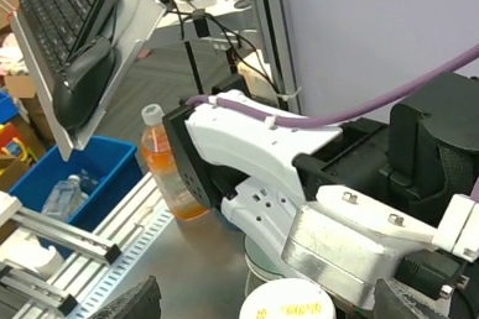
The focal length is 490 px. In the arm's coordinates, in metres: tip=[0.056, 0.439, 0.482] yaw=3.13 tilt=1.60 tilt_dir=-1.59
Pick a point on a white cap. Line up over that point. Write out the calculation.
White cap: at (289, 317)
Going straight down, the gripper lands at: (269, 299)
Gap right in the image: about 0.006 m
Gap up in the image: about -0.007 m
Image right, in the arm's axes = (cos(yaw), sin(yaw)) = (cos(3.13), sin(3.13)) = (-1.000, 0.012)
Image up, in the arm's axes = (-sin(yaw), cos(yaw)) = (-0.012, -1.000)
Move = gap right * image right + gap up * image up = 0.006 * (-1.000, 0.012) + (-0.007) * (-0.012, -1.000) = (-0.006, 0.007) m
Goal = tip + move = (0.056, 0.439) + (-0.006, 0.007) = (0.050, 0.446) m
Distance to move = sqrt((-0.006)^2 + 0.007^2) = 0.009 m
Lined up before moving (within 0.02 m)? 0.009 < 0.02, so yes
